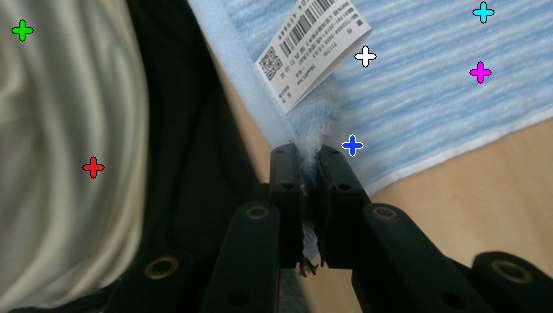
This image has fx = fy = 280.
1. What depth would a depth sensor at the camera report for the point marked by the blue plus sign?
approx. 21.4 cm
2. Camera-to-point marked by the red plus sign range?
approx. 20.8 cm
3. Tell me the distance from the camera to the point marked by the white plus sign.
approx. 22.4 cm
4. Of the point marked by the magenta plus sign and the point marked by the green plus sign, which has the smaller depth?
the point marked by the green plus sign
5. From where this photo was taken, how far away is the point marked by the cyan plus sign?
approx. 23.2 cm
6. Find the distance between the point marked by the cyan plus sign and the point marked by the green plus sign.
approx. 33.5 cm
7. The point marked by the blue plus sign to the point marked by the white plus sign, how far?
approx. 7.3 cm
